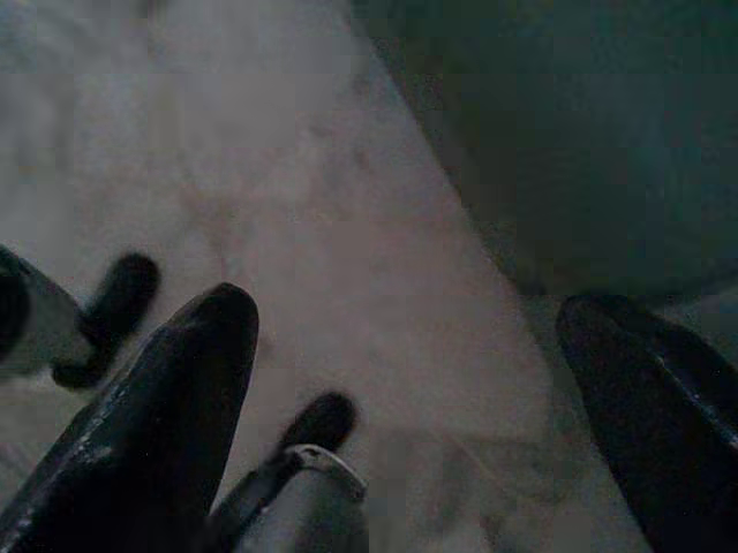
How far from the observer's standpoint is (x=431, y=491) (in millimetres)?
672

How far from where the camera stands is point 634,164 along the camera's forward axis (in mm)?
251

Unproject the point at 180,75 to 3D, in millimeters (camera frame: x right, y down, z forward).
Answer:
(-275, -290, 682)

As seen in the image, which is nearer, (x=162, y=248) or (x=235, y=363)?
(x=235, y=363)

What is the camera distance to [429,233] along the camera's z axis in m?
0.699

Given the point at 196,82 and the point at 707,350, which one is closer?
the point at 707,350

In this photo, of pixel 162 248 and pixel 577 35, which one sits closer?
pixel 577 35

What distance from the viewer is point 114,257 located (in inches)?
25.95

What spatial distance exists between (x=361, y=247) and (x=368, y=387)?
0.204m

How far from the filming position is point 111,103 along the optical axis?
66.9 cm

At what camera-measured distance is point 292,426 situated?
25.73 inches

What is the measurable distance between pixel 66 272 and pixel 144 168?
0.591 ft

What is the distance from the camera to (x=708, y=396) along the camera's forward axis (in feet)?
0.208

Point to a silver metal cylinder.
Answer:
[306, 507]

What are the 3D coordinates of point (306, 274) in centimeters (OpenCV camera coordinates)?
(-9.1, 0.2, 68.1)

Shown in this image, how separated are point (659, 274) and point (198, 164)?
601 mm

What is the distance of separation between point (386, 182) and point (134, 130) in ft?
1.219

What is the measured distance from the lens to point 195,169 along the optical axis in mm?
675
